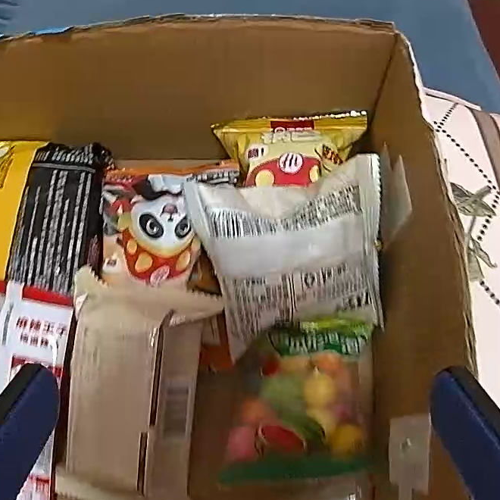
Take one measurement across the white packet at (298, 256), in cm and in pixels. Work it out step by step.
Real size ≈ 7.2 cm
Endpoints: (215, 270), (377, 244)
Size in the image = √((377 − 215)² + (270 − 244)²) = 164 px
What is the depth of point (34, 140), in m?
0.260
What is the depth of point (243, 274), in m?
0.186
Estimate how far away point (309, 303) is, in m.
0.190
